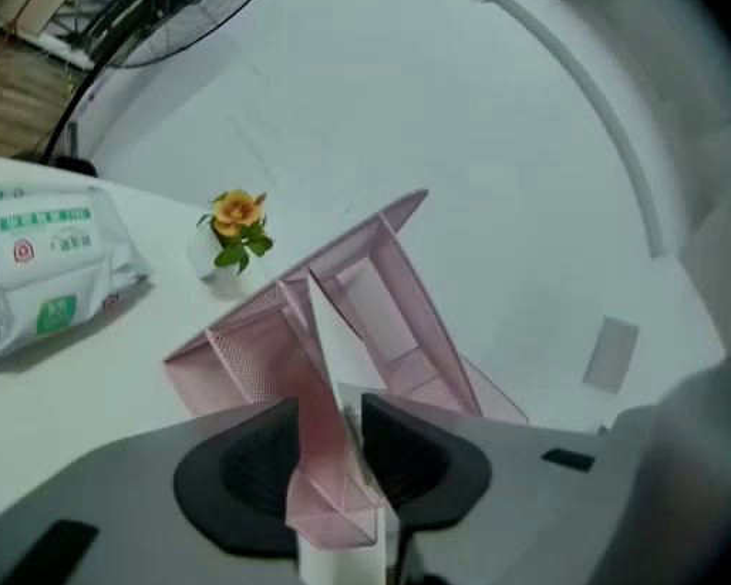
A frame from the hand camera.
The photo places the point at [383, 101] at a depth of 44.6 cm.
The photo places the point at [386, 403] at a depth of 8.6 cm.
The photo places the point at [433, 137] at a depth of 46.2 cm.
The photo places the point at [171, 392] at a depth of 14.2 cm.
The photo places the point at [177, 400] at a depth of 14.2 cm.
